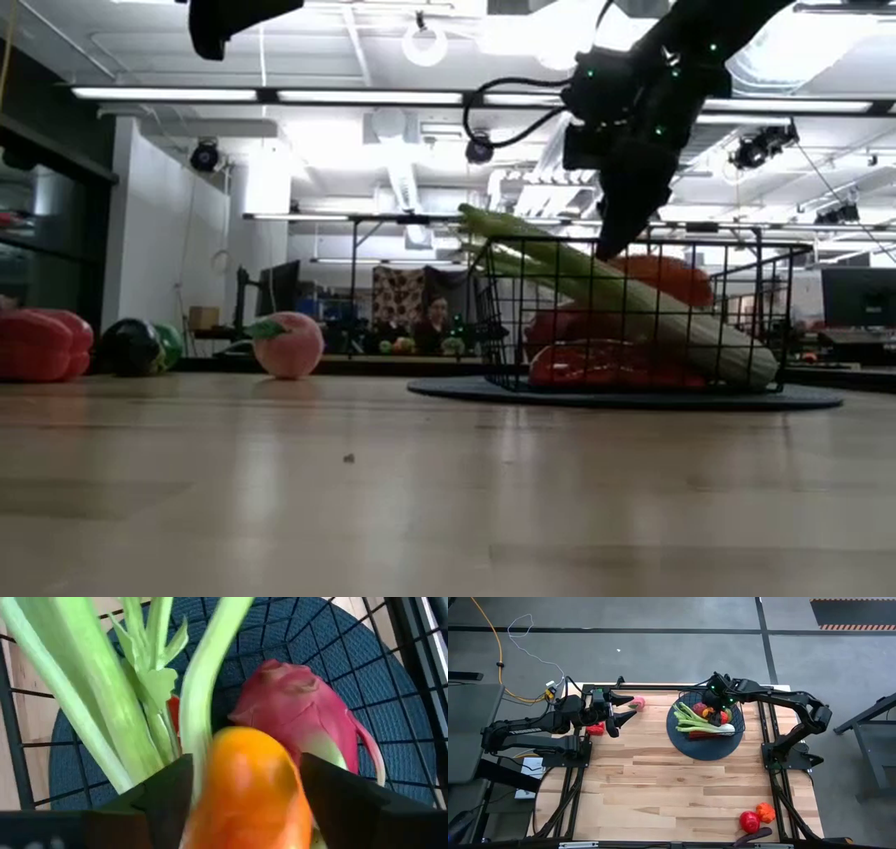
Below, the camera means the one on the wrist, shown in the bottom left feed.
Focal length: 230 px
How big is the sideways gap from the hand to the pink dragon fruit at (301, 708), and which way?
Options: 1.4 inches left | 1.4 inches right
1.4 inches right
Along the gripper's axis, how far is the pink dragon fruit at (301, 708) ahead of the jaws?
Options: 0.5 inches | 0.3 inches | 0.9 inches | 1.6 inches
1.6 inches
What distance is the orange-red fruit at (246, 786) from the robot's fingertips? Report lengths in inches.
0.5 inches
which way in the cam pic up or down so the jaws face the pink dragon fruit at (301, 708)
Options: down | up
up
